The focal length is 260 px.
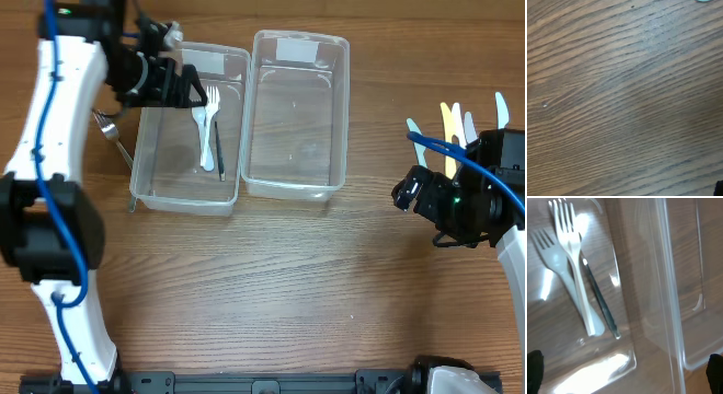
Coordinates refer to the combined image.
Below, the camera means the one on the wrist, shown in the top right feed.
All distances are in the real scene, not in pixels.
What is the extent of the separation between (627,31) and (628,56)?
0.86 inches

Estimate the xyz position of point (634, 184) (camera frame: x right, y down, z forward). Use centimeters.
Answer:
(0.8, 8.0, 24.8)

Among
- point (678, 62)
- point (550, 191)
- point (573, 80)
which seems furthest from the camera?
point (550, 191)

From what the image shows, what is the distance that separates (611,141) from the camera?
24.6cm

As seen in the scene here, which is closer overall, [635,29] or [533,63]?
[635,29]

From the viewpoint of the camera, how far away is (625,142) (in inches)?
9.58

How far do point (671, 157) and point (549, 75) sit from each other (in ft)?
0.44

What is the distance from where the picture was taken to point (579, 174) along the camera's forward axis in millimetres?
258

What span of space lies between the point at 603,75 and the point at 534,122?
0.09 meters

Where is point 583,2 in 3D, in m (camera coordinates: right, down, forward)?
(-0.037, -0.085, 0.230)

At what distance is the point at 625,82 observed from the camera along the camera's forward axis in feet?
0.77

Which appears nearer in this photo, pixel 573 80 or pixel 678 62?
pixel 678 62

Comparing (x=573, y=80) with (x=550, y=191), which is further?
(x=550, y=191)

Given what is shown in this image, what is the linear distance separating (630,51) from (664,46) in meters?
0.03

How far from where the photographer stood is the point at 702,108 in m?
0.23

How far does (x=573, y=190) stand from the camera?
0.26 m

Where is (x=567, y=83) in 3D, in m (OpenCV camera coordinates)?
(-0.054, -0.013, 0.245)

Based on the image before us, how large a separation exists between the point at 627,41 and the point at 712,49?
67mm

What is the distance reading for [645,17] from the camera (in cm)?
22.2

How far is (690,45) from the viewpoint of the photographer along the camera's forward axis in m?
0.22

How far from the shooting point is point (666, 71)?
0.23m

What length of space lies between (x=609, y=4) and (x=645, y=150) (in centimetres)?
13.2

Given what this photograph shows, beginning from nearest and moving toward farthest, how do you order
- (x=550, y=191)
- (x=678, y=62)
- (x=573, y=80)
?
(x=678, y=62) → (x=573, y=80) → (x=550, y=191)
